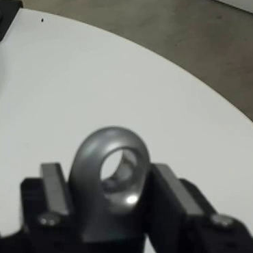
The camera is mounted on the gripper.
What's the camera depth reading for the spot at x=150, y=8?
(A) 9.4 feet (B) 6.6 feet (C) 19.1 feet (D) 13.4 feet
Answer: B
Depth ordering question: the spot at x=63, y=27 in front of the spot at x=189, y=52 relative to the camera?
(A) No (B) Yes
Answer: B
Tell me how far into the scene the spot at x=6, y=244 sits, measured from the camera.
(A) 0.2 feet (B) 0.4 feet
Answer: B
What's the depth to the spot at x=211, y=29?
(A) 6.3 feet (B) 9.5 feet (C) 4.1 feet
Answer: A
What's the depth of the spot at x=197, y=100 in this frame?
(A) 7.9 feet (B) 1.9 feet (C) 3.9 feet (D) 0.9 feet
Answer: B
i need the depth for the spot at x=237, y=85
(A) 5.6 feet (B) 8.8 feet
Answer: A
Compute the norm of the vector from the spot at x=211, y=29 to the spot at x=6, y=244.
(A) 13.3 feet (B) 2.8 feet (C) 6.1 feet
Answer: C
